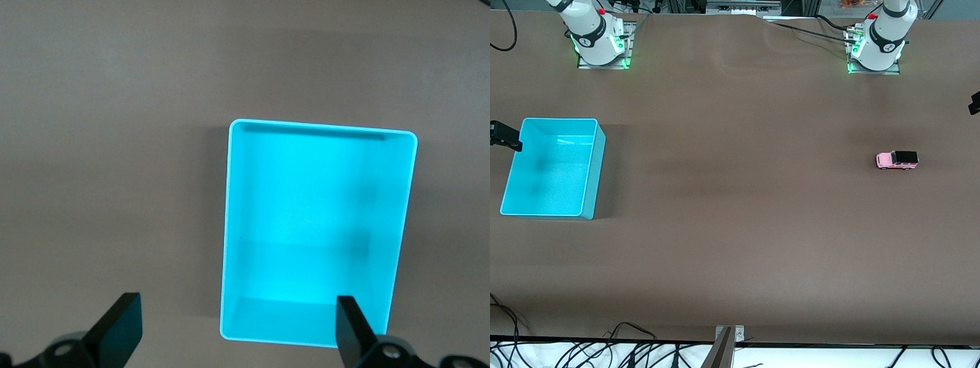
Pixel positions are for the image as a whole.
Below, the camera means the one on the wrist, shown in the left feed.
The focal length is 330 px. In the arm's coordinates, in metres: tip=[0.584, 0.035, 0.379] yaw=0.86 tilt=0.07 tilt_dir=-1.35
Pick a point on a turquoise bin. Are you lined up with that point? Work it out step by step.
Turquoise bin: at (235, 231)
Going straight down, the gripper lands at: (265, 177)
Error right in the image ≈ -0.046 m
Error up in the image ≈ -0.079 m
Image right, in the arm's axes = (cos(yaw), sin(yaw)) = (cos(0.86), sin(0.86)) = (0.652, 0.758)
Image up, in the arm's axes = (-sin(yaw), cos(yaw)) = (-0.758, 0.652)
Move = error right * image right + error up * image up = -0.046 * (0.652, 0.758) + (-0.079) * (-0.758, 0.652) = (0.030, -0.086) m
New position = tip + move = (0.584, 0.035) + (0.030, -0.086) = (0.614, -0.051) m
Length of the move = sqrt(0.030^2 + (-0.086)^2) = 0.091 m
Lined up (within 0.02 m)? 0.091 >= 0.02, so no
